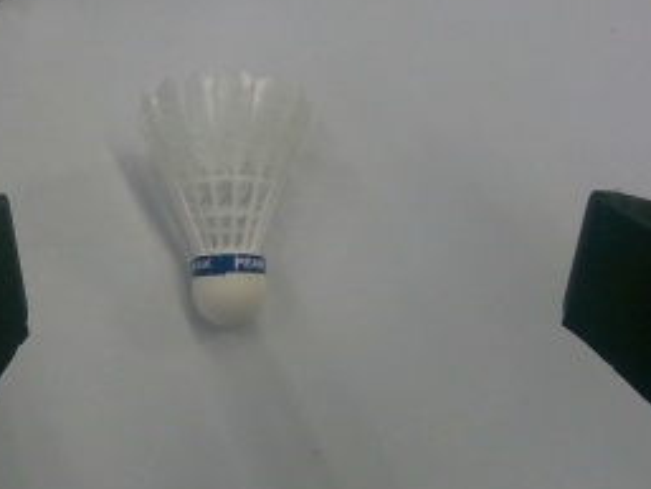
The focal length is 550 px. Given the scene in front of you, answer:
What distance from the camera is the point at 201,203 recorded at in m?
0.181

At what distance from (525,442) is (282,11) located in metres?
0.217

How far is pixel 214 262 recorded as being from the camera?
0.179 metres

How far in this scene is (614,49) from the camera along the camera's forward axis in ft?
0.998

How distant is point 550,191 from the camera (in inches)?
9.96

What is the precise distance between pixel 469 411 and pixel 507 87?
159mm

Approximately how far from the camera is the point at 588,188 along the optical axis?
258 millimetres

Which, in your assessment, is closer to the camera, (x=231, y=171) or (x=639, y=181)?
(x=231, y=171)

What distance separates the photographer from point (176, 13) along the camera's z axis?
257mm

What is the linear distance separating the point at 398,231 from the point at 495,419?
0.251 feet

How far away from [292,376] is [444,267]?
2.98 inches

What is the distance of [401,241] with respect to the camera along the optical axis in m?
0.226

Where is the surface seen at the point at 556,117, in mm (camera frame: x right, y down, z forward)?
(108, -60, 274)

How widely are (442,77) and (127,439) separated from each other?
211mm

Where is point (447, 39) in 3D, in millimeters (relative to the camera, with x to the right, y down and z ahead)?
(61, -104, 284)

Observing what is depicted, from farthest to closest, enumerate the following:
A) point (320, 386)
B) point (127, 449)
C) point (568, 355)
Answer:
point (568, 355) > point (320, 386) > point (127, 449)

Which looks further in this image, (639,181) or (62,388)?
(639,181)

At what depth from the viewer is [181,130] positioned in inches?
6.95

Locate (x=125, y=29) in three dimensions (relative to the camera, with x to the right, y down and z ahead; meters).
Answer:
(-0.094, -0.102, 0.246)

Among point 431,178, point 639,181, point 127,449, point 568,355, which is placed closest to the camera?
point 127,449

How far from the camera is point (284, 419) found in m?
0.186

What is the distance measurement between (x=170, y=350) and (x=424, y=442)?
0.091 m

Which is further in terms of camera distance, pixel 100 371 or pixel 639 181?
pixel 639 181
